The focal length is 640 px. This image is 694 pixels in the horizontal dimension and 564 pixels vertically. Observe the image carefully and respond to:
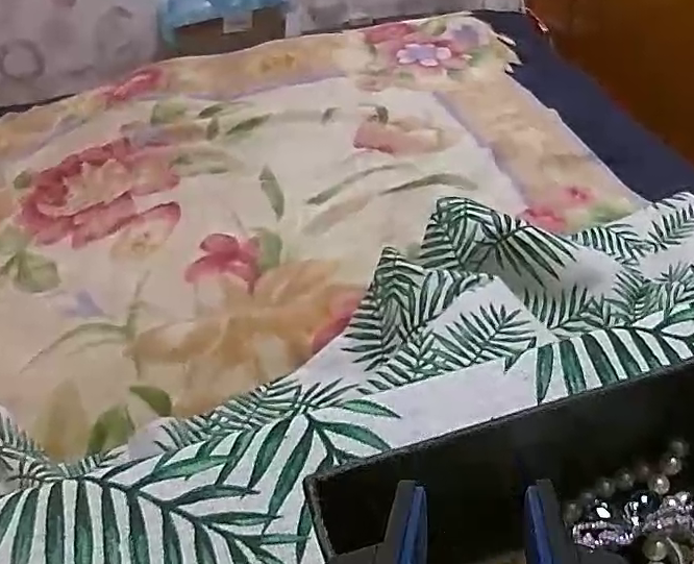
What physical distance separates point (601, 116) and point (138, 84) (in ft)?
2.75

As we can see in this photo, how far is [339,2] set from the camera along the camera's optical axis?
182.8 centimetres

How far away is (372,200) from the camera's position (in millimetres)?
822

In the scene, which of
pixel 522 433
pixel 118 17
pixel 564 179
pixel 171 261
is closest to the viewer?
pixel 522 433

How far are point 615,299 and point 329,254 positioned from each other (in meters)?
0.33

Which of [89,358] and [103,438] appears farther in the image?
[89,358]

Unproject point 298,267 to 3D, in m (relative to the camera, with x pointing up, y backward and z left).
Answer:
(0.017, -0.724, 0.055)

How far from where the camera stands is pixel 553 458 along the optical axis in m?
0.16

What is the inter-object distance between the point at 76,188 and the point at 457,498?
0.90m

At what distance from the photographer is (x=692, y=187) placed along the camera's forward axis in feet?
2.73

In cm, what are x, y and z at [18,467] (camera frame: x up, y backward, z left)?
(-14.2, -46.6, 27.9)

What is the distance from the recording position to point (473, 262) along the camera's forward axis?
0.58 meters

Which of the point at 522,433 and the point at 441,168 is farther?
the point at 441,168

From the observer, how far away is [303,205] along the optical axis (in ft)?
2.70

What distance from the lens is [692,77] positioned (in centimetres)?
135.0

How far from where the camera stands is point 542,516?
10.2 cm

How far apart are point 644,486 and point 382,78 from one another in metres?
1.03
